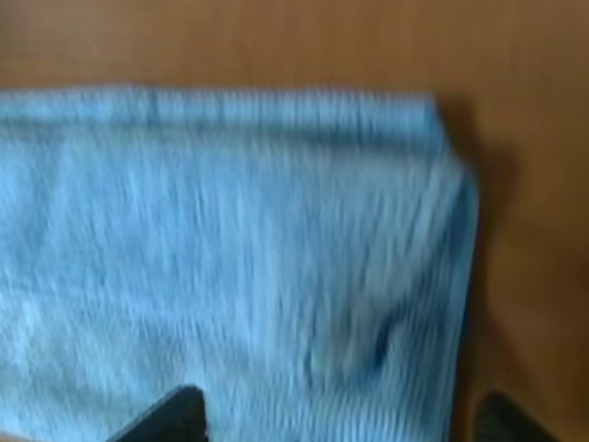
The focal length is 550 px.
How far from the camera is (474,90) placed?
15.9cm

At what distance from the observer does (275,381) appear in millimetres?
143

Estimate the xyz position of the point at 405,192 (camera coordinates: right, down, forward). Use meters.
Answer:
(0.026, -0.007, 0.126)

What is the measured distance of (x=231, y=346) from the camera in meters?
0.156

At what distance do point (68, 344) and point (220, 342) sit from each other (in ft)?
0.187

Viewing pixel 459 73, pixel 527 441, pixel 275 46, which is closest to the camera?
pixel 527 441

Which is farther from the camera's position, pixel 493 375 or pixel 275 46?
pixel 275 46

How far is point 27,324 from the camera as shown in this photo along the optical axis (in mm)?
192

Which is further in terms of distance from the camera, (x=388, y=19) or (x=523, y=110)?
(x=388, y=19)

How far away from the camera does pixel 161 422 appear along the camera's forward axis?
0.257 ft

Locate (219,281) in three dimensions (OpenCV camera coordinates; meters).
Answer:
(-0.021, 0.017, 0.157)

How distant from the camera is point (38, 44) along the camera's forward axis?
0.806 feet

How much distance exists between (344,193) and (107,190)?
0.287 ft

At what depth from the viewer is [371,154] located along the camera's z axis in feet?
0.450

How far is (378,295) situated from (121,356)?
88 millimetres

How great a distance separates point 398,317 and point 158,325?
0.247 ft

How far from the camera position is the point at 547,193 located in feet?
0.472

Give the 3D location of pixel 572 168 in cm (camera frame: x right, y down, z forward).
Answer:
(7.5, -1.4, 14.3)

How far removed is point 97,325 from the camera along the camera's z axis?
0.592 feet

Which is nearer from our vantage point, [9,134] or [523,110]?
[523,110]

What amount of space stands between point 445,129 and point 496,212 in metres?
0.030

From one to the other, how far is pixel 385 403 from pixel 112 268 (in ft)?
0.320

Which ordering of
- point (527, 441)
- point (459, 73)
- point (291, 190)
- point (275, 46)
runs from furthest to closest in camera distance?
point (275, 46) → point (459, 73) → point (291, 190) → point (527, 441)
